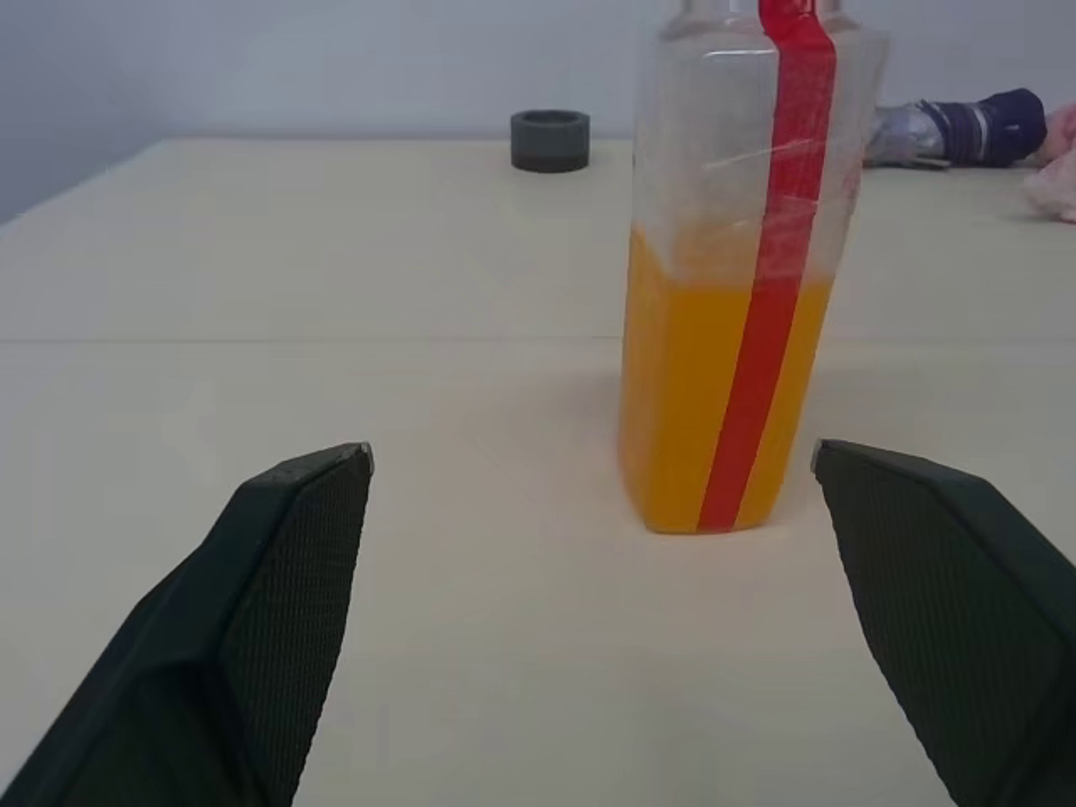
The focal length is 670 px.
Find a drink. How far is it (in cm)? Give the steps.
Location: (706, 406)
Edge pixels: (629, 242), (833, 284)
Apparent span = sqrt((833 - 629)^2 + (284 - 242)^2) = 208 px
Actual span: about 5.3 cm
Depth = focal length * actual span / apparent span = 670 * 5.3 / 208 = 17.1 cm
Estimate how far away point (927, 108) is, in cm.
51.5
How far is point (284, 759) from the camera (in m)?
0.069
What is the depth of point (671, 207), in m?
0.152
